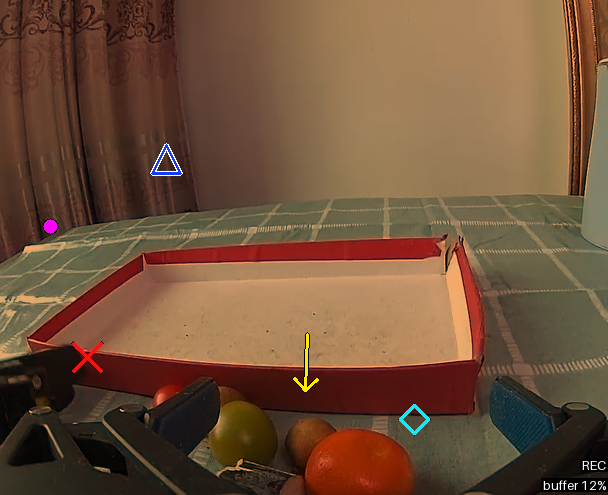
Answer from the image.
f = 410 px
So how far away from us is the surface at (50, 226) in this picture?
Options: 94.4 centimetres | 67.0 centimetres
94.4 centimetres
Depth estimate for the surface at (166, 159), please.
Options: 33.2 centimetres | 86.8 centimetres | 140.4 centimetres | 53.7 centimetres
140.4 centimetres
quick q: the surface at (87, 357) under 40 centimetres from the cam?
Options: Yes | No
Yes
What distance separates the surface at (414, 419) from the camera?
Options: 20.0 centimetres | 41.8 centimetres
20.0 centimetres
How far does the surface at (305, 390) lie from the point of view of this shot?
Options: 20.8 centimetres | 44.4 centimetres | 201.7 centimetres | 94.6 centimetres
20.8 centimetres
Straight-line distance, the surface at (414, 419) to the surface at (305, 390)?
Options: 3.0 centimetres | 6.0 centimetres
6.0 centimetres
